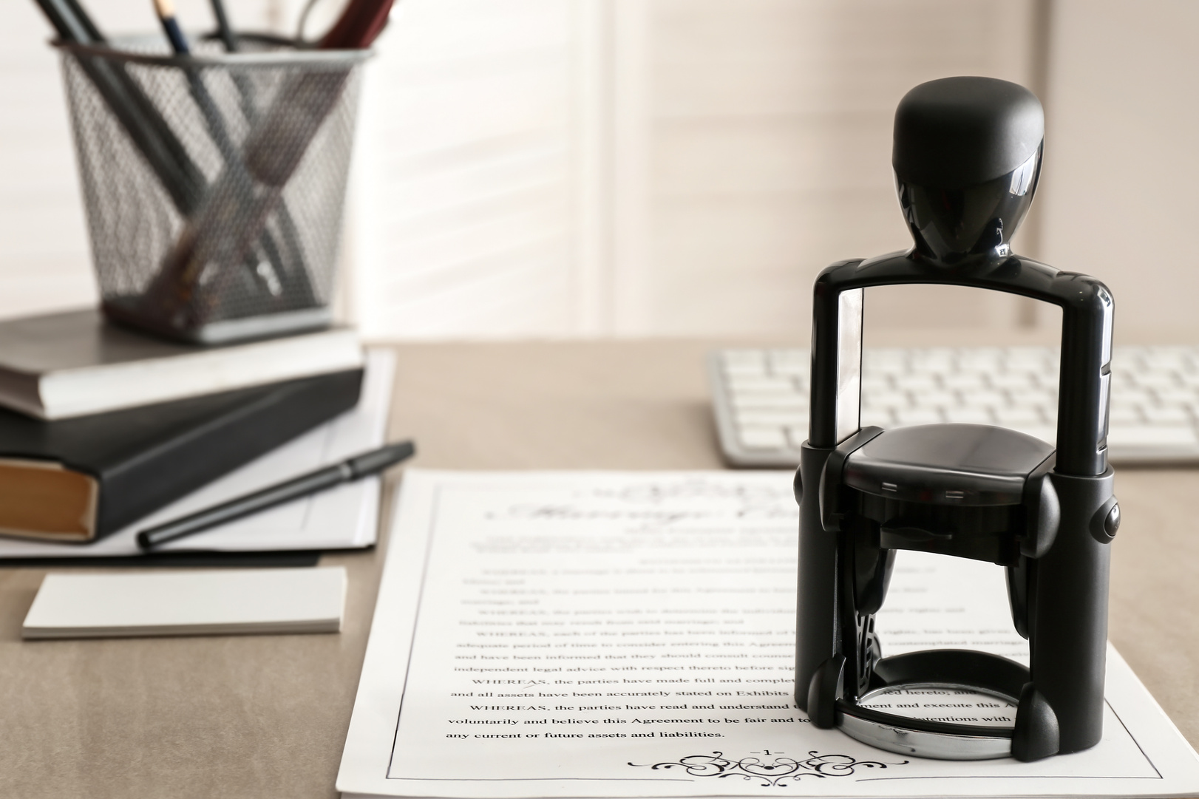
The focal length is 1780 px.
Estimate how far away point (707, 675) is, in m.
0.47
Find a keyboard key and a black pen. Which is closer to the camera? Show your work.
Keyboard key: pixel (761, 384), depth: about 68.0 cm
Black pen: pixel (277, 494), depth: about 57.4 cm
Depths: 57.4 < 68.0
Closer: black pen
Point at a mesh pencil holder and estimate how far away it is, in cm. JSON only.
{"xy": [215, 182], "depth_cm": 60.4}
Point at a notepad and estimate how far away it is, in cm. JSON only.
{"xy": [188, 602], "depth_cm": 51.2}
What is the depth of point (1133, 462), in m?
0.62
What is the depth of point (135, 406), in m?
0.60
